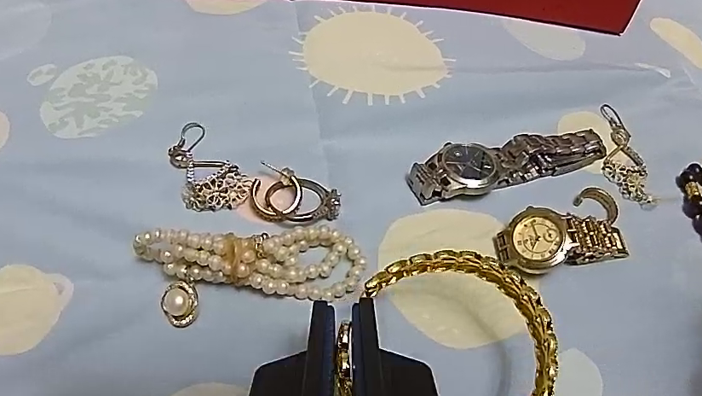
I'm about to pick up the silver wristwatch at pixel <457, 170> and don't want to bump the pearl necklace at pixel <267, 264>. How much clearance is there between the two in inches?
1.1 inches
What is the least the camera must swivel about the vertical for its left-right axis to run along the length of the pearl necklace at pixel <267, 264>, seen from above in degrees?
0°
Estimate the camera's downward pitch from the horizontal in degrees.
55°
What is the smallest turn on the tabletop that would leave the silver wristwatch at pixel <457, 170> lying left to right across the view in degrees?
11°
